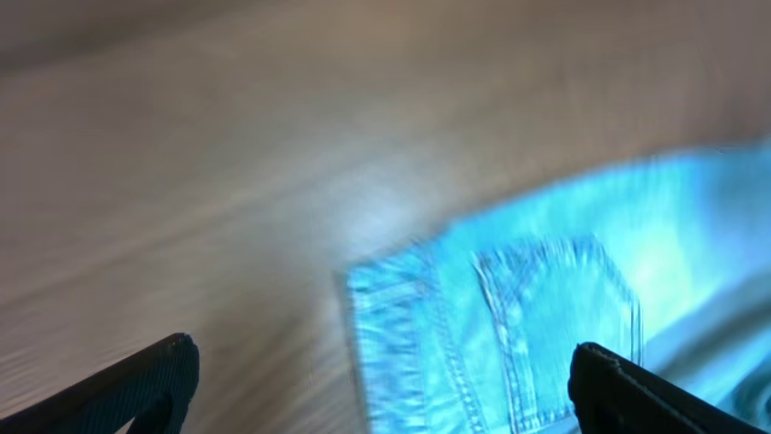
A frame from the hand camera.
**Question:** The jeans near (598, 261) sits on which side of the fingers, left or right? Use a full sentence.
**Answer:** For alignment with the jeans near (598, 261), the direction of travel is right.

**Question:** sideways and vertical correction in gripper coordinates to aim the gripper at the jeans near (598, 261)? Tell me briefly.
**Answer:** You'd move 176 millimeters to the right and 103 millimeters down.

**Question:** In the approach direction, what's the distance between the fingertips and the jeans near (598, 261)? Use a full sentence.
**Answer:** Moving straight along its axis, the tool tip reaches the level of the jeans near (598, 261) after 206 millimeters.

